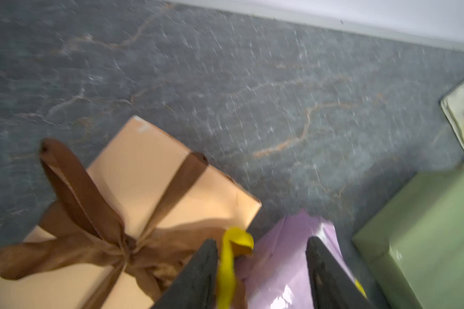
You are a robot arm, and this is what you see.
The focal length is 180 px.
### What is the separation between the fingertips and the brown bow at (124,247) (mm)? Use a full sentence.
From the fingertips, the distance to the brown bow at (124,247) comes to 100 mm.

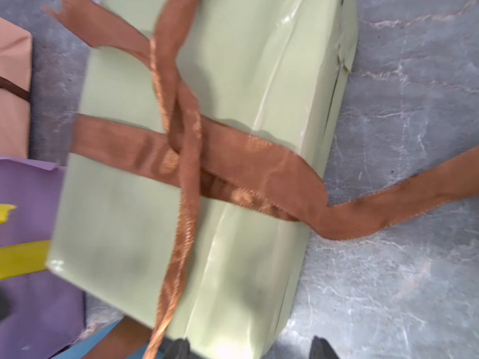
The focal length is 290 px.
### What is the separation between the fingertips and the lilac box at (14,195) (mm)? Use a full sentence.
From the fingertips, the distance to the lilac box at (14,195) comes to 187 mm.

